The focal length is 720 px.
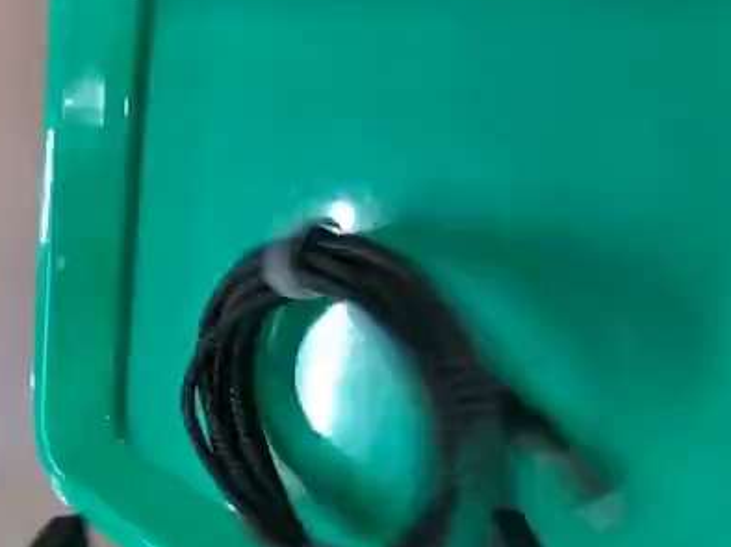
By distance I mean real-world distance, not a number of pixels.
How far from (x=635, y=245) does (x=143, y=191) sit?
214 millimetres

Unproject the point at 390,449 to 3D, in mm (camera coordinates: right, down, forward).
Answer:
(8, 60, 246)

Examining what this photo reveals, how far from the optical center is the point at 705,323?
7.26 inches

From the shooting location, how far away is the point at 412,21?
0.228m

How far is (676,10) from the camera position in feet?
0.598

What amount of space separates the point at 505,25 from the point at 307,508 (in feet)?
0.604

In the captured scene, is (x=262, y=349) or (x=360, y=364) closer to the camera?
(x=360, y=364)

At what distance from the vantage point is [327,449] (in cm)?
26.4

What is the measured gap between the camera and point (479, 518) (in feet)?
0.686

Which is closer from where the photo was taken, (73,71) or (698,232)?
(698,232)

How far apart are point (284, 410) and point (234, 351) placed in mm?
32

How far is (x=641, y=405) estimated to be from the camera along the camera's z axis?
195 millimetres

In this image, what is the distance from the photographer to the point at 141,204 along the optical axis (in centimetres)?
31.9

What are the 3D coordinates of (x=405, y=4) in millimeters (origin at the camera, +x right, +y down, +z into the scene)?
(13, -86, 229)

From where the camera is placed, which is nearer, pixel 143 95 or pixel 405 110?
pixel 405 110

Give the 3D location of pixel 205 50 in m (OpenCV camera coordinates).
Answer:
(-0.065, -0.090, 0.287)

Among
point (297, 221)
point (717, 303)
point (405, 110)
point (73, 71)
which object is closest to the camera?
point (717, 303)

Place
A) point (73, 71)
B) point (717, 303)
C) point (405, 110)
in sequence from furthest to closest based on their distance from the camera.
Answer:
point (73, 71), point (405, 110), point (717, 303)

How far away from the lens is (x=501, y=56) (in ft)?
0.692

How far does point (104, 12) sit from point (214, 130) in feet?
0.241

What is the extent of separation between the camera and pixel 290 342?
0.889 ft

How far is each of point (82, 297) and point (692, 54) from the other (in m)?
0.262

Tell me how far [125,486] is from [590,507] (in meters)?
0.206
